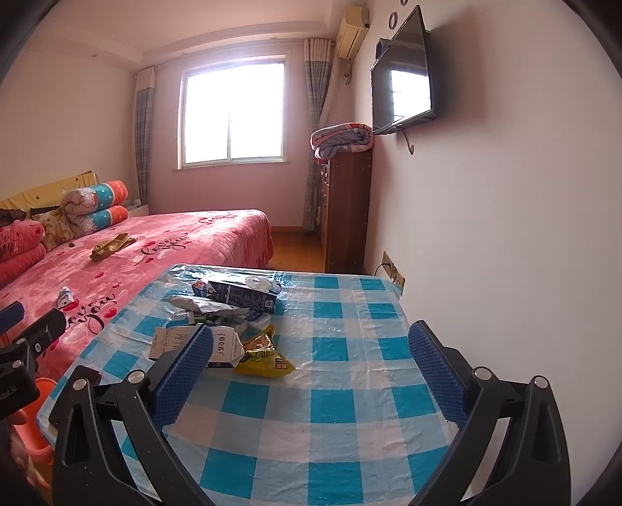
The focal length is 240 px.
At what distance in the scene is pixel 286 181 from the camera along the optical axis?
106.72 inches

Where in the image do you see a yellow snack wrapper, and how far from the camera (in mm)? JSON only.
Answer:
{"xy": [264, 352], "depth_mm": 307}

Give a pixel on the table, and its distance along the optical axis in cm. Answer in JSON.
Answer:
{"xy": [350, 408], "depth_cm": 26.3}

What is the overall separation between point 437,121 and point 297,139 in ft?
7.070

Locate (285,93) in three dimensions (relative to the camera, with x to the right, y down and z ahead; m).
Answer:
(-0.323, -1.892, 2.275)

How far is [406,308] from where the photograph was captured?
1.006 meters

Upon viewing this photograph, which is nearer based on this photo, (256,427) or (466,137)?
(256,427)

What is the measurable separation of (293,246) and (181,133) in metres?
2.118

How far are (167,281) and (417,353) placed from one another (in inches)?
23.40

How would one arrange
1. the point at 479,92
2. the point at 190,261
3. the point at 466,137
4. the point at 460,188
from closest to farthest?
the point at 479,92 → the point at 466,137 → the point at 460,188 → the point at 190,261

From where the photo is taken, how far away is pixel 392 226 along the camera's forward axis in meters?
1.227

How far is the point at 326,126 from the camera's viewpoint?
238.4 centimetres

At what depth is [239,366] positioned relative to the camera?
11.62 inches

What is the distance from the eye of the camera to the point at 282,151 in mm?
2578

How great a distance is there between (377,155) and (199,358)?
1615 mm

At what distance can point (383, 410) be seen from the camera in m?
0.256

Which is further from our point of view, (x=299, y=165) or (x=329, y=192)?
(x=299, y=165)

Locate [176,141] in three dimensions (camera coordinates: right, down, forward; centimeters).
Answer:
(-174.9, -149.6, 244.4)

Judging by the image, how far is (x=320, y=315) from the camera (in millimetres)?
452
